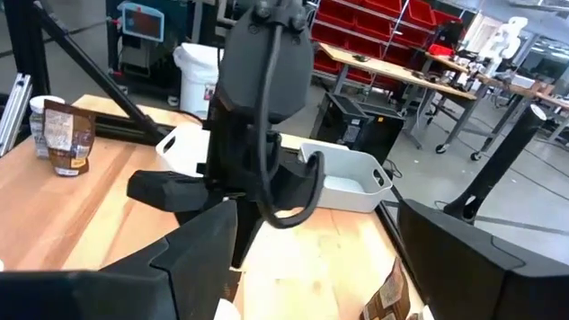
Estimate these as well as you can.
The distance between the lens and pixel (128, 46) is 8ft.
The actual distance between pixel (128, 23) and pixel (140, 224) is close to 8ft.
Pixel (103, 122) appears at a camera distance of 2ft.
